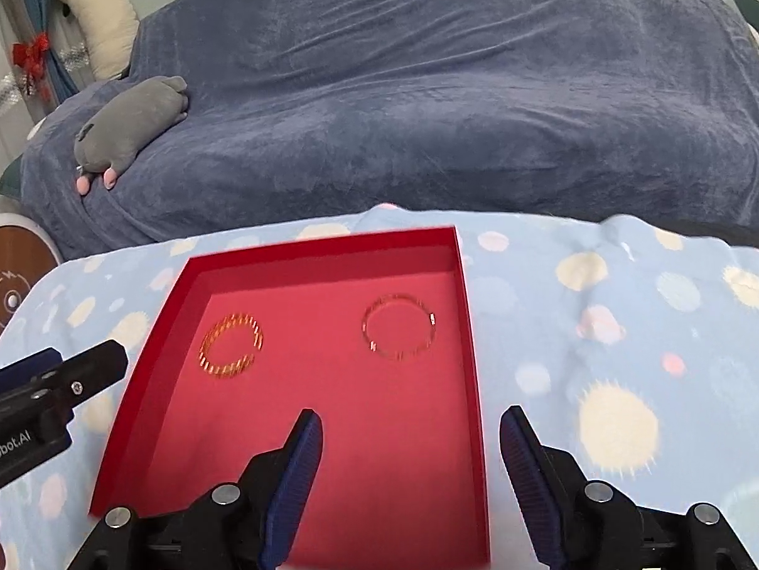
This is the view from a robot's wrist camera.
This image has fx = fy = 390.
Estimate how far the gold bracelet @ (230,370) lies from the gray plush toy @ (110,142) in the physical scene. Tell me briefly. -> Best guess: 1005 mm.
